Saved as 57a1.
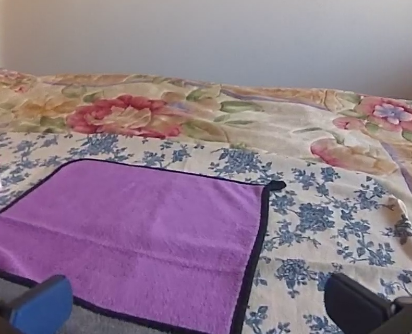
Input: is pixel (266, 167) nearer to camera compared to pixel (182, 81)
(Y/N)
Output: Y.
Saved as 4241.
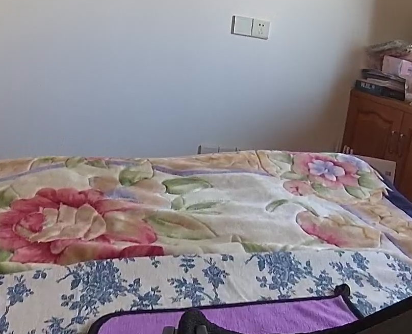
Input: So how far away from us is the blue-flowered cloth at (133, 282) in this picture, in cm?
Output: 40.5 centimeters.
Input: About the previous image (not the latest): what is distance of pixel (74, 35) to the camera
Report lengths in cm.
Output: 182.0 centimeters.
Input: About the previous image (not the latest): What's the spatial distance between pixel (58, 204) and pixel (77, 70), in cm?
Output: 163.7 centimeters.
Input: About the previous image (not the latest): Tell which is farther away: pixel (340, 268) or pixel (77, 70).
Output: Pixel (77, 70).
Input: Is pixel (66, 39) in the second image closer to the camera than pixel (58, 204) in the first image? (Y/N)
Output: N.
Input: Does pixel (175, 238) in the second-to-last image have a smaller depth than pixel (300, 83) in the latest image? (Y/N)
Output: Y.
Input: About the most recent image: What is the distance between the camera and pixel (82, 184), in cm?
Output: 71.4 centimeters.
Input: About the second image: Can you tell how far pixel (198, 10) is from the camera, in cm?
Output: 154.4 centimeters.
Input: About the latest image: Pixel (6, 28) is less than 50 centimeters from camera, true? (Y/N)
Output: N.
